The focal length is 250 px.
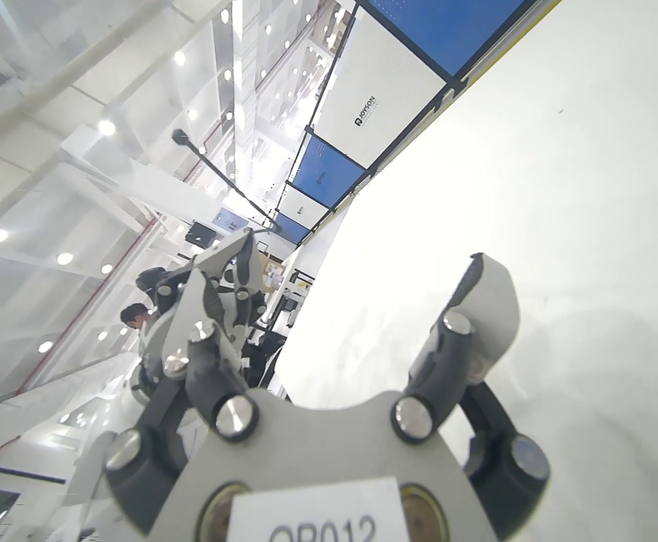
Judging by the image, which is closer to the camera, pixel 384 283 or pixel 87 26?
pixel 384 283

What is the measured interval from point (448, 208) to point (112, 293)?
9203 millimetres

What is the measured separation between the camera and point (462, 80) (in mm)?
2046

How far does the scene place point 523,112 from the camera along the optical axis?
246 millimetres

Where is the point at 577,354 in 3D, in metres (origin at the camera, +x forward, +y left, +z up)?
(0.119, -0.125, -0.050)

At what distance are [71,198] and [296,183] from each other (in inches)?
210.38

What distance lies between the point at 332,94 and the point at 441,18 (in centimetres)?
113.0

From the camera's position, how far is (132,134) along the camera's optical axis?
552.1cm

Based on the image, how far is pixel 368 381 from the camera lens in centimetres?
25.4

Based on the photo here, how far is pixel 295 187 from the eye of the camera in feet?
13.88

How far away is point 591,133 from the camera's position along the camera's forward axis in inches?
6.74

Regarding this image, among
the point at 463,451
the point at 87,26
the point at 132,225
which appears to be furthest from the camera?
the point at 132,225

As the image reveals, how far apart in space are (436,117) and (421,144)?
2262 mm

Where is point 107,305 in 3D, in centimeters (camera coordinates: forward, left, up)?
(664.7, 661.7, -139.8)

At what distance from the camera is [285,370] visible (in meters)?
0.54

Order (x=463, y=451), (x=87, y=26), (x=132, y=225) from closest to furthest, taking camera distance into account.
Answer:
1. (x=463, y=451)
2. (x=87, y=26)
3. (x=132, y=225)

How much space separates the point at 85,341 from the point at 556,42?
396.10 inches

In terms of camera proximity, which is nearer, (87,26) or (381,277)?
(381,277)

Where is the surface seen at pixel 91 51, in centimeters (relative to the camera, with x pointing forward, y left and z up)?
(468.9, 502.8, 427.1)

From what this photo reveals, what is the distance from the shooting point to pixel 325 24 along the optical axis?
7.36 m

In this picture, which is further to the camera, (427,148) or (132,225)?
(132,225)

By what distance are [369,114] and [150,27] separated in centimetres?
623.0

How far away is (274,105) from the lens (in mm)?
7118
